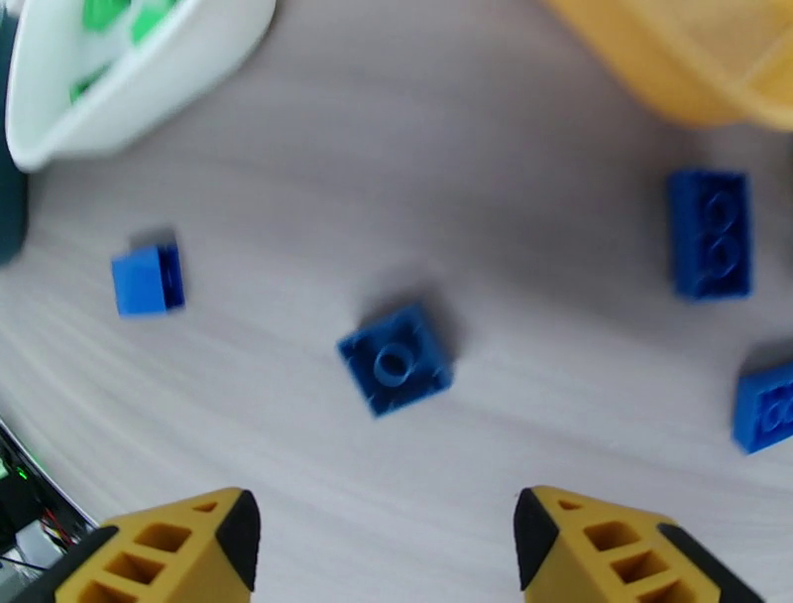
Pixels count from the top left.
Q1. To get the blue brick at (712, 220) closer to the gripper, should someone slide it right or left in the camera image?
A1. left

Q2. To switch this shot from landscape to portrait, suppose you rotate it a quarter turn to the left, counterclockwise. Would the blue brick at (712, 220) then sit below or above the blue lego at (397, 361)?
A2. above

